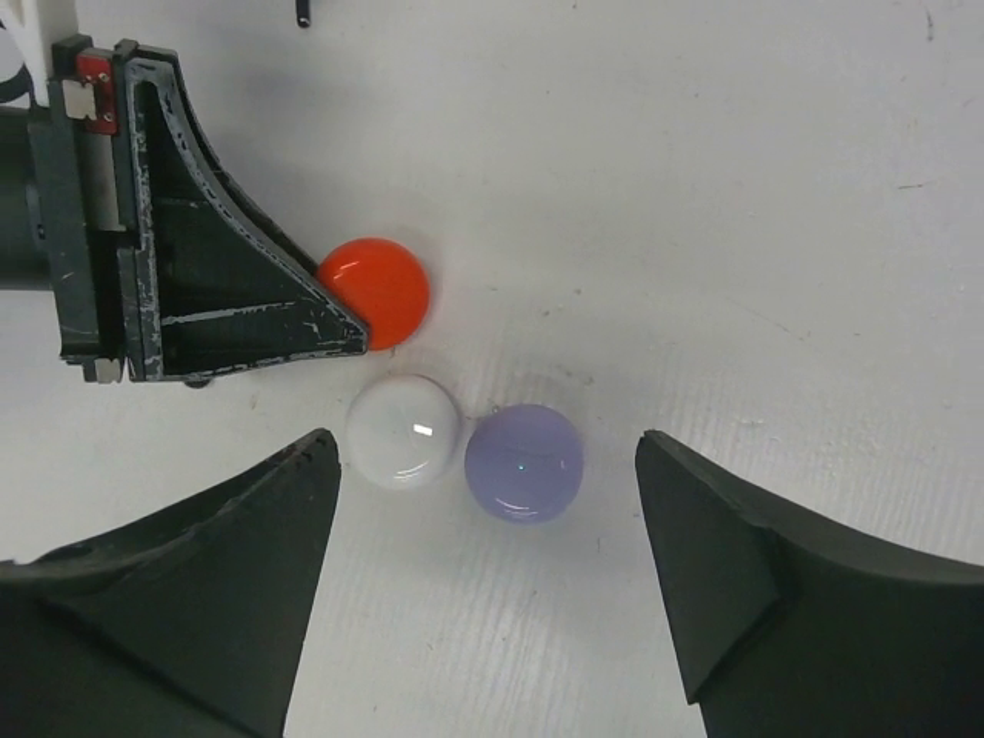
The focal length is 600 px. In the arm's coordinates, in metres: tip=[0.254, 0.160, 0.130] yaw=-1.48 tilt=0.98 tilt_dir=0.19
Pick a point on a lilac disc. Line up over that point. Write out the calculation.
Lilac disc: pixel (525, 457)
Going straight down, the gripper lands at: (524, 438)
Error right in the picture ≈ 0.000 m
Error up in the picture ≈ -0.008 m
Picture right, in the arm's axes = (cos(yaw), sin(yaw)) = (cos(-1.48), sin(-1.48)) = (0.091, -0.996)
Picture up, in the arm's axes = (-sin(yaw), cos(yaw)) = (0.996, 0.091)
Move = error right · picture right + error up · picture up = 0.000 · (0.091, -0.996) + (-0.008) · (0.996, 0.091) = (-0.008, -0.001) m
Target = tip + move = (0.254, 0.160) + (-0.008, -0.001) = (0.246, 0.159) m
Distance to move = √((-0.008)² + (-0.001)²) = 0.008 m
Lined up before the move (within 0.02 m)? 0.008 < 0.02, so yes
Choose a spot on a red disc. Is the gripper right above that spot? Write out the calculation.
Red disc: pixel (374, 275)
Going straight down, the gripper lands at: (524, 438)
Error right in the picture ≈ -0.059 m
Error up in the picture ≈ 0.065 m
Picture right, in the arm's axes = (cos(yaw), sin(yaw)) = (cos(-1.48), sin(-1.48)) = (0.091, -0.996)
Picture up, in the arm's axes = (-sin(yaw), cos(yaw)) = (0.996, 0.091)
Move = error right · picture right + error up · picture up = -0.059 · (0.091, -0.996) + 0.065 · (0.996, 0.091) = (0.059, 0.065) m
Target = tip + move = (0.254, 0.160) + (0.059, 0.065) = (0.313, 0.225) m
Distance to move = √(0.059² + 0.065²) = 0.088 m
Lined up (within 0.02 m)? 0.088 ≥ 0.02, so no
